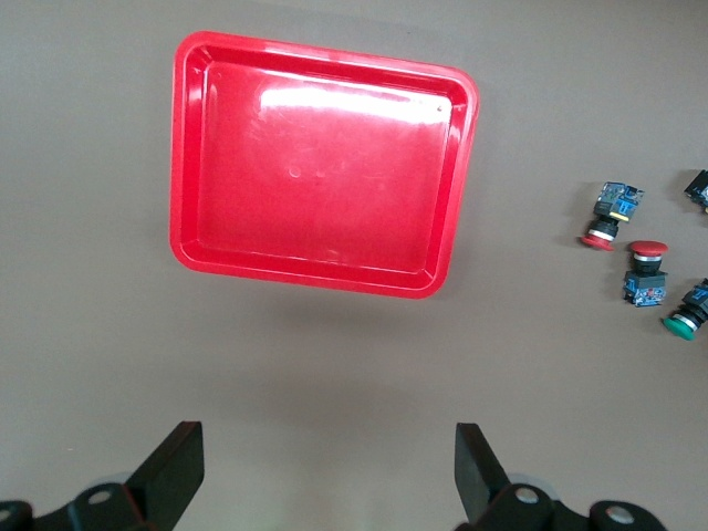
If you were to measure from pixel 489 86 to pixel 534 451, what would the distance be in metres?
0.501

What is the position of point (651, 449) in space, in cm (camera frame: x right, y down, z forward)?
(42.7, 26.1, 61.8)

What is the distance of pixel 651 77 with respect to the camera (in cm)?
48.8

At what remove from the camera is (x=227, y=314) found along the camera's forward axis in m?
0.555

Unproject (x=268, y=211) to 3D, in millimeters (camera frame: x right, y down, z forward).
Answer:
(-108, -71, 521)

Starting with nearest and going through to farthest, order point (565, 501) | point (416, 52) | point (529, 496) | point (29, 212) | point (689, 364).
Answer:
point (529, 496) < point (416, 52) < point (29, 212) < point (689, 364) < point (565, 501)

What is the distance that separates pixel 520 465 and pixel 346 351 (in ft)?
1.024

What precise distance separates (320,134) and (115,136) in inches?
9.43

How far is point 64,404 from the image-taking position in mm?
587

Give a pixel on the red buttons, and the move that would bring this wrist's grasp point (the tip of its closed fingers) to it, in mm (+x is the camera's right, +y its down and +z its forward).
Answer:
(611, 214), offset (307, -128, 333)

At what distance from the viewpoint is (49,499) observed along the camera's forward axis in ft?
2.057

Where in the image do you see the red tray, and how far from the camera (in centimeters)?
(320, 167), 50.8 centimeters

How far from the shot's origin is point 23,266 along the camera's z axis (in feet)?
1.757

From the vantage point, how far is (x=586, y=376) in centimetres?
58.6

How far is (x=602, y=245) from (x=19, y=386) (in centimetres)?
78.1

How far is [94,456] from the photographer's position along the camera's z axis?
0.609 metres

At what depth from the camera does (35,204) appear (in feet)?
1.692

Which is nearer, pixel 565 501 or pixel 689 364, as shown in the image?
pixel 689 364

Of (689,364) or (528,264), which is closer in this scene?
(528,264)
